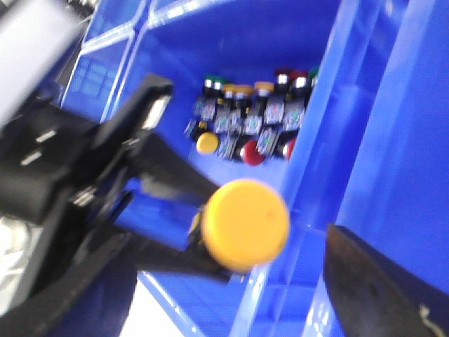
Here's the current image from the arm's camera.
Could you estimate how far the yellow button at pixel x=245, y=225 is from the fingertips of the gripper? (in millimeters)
Approx. 18 millimeters
